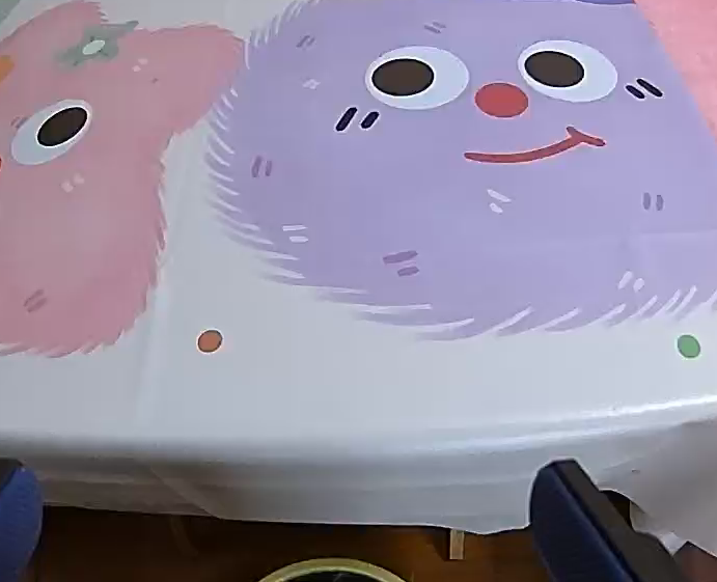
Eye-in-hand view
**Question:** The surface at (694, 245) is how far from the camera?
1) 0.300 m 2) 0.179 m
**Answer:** 1)

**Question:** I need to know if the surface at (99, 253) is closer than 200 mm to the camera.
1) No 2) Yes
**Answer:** 1)

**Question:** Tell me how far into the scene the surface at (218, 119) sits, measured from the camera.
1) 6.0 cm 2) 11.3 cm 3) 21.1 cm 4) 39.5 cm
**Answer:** 4)

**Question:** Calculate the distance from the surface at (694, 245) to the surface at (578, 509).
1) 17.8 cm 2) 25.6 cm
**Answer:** 2)

